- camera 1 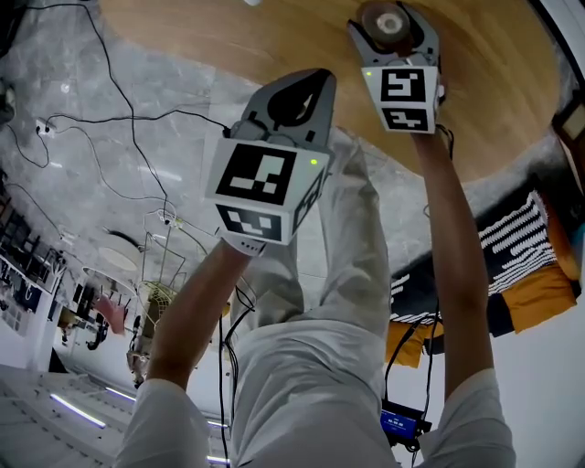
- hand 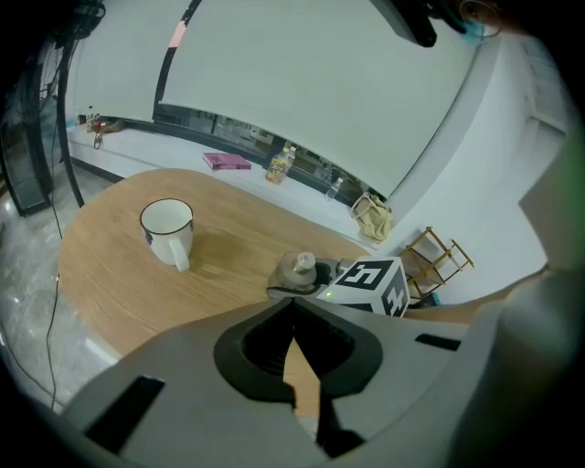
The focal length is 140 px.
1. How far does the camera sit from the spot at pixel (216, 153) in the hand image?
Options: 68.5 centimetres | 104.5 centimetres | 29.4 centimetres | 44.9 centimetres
68.5 centimetres
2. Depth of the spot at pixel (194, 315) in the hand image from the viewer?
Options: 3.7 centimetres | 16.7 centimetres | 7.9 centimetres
16.7 centimetres
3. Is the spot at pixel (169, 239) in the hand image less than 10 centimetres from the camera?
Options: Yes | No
No
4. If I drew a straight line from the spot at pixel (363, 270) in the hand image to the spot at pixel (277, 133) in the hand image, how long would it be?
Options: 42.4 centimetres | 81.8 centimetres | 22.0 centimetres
81.8 centimetres
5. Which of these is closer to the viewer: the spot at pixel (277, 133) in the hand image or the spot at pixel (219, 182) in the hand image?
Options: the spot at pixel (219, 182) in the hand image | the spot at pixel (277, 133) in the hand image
the spot at pixel (219, 182) in the hand image
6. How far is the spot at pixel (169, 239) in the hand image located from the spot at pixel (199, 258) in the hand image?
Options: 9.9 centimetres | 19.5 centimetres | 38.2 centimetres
9.9 centimetres
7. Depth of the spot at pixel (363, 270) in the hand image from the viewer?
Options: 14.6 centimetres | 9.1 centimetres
14.6 centimetres
